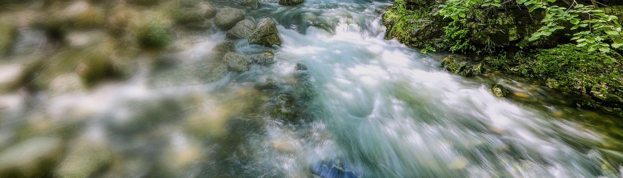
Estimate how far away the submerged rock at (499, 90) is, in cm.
389.1
